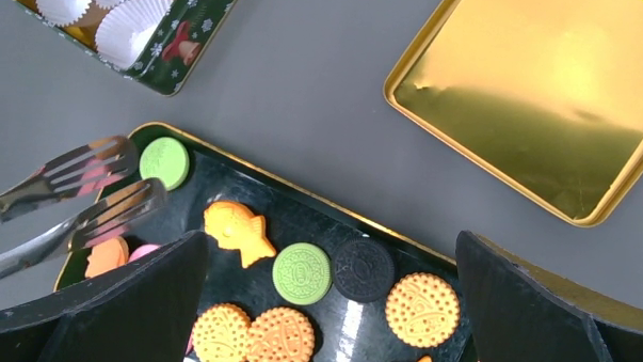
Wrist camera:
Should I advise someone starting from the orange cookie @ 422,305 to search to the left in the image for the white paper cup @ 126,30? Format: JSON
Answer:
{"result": "yes"}
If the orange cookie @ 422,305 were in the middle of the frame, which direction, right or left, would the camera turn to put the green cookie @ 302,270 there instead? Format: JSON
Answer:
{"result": "left"}
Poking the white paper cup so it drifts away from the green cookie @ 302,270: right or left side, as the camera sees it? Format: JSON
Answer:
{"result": "right"}
